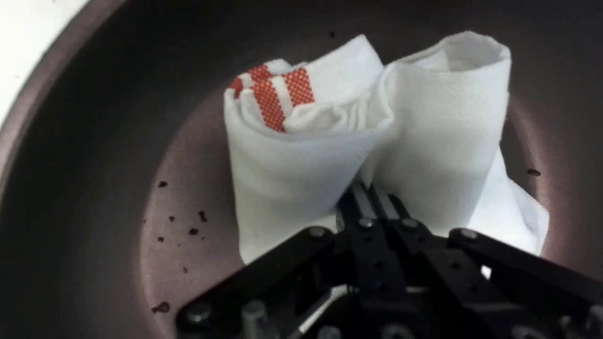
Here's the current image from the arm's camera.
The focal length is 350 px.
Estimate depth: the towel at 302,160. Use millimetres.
around 148 mm
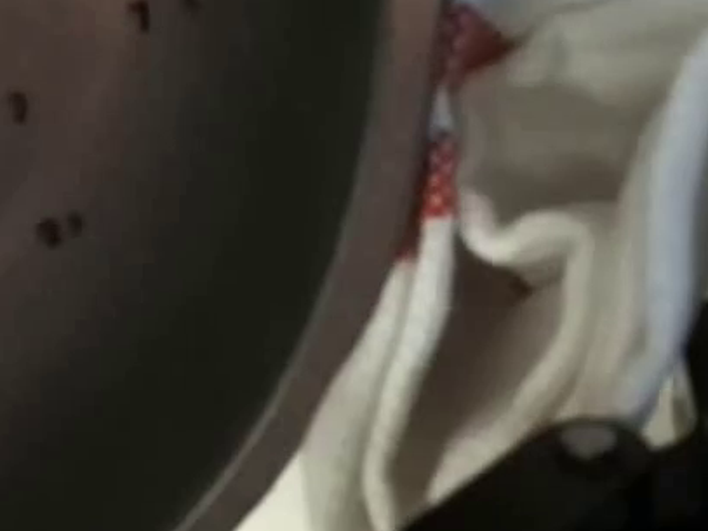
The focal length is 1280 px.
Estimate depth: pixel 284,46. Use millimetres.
around 170 mm
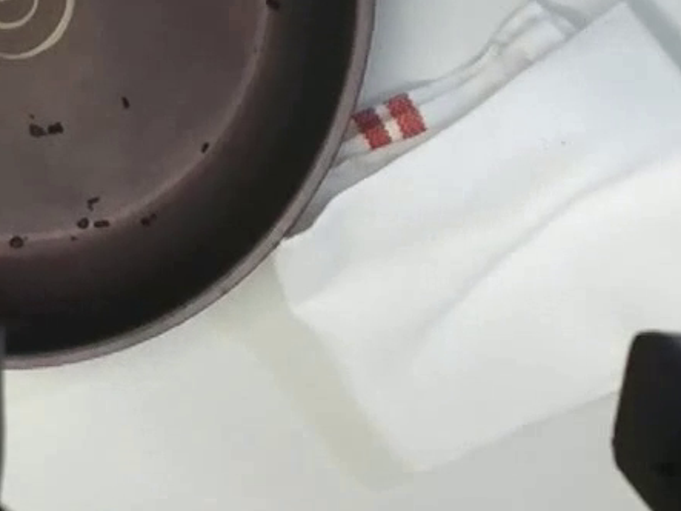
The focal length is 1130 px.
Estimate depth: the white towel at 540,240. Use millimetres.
around 494 mm
